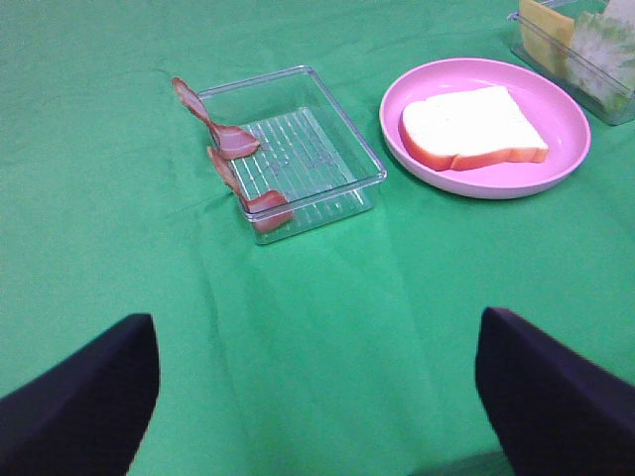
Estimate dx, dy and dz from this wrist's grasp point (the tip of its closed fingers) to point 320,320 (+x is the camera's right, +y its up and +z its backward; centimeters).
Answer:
(0.4, -5.3, -27.4)

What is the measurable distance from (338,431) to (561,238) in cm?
26.4

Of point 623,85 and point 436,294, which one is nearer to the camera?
point 436,294

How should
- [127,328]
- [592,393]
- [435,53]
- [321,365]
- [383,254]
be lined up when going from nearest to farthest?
1. [592,393]
2. [127,328]
3. [321,365]
4. [383,254]
5. [435,53]

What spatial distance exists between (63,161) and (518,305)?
46.7cm

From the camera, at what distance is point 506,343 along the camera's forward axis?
105 millimetres

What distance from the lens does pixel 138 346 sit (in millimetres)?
107

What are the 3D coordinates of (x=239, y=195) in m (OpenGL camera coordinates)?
(-0.064, 0.017, -0.412)

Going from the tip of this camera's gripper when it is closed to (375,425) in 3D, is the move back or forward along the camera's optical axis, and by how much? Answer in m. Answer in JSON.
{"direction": "forward", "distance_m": 0.222}

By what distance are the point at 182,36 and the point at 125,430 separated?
26.21 inches

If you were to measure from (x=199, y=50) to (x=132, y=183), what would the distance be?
0.25m

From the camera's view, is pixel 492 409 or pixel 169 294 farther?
pixel 169 294

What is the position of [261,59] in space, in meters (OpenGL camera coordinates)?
(-0.071, 0.204, -0.642)

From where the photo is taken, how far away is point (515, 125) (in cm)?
50.5

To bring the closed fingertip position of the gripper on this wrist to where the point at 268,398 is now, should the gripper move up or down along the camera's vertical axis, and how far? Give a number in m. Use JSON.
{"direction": "down", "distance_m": 0.100}

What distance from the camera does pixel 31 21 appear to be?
0.71m

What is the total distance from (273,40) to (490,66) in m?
0.29

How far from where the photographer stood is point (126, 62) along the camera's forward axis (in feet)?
2.10

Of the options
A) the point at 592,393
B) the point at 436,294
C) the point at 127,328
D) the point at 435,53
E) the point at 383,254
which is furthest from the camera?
the point at 435,53

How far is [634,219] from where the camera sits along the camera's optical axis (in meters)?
0.46

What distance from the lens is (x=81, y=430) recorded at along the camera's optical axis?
0.276 ft

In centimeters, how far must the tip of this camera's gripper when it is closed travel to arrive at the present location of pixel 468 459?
26.7

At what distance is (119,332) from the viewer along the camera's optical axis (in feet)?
0.34

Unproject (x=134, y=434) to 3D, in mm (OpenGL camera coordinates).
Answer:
(-39, -47, -106)

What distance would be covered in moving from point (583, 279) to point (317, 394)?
0.803 ft

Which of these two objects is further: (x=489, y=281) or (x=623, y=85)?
(x=623, y=85)

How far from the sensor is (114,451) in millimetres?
97
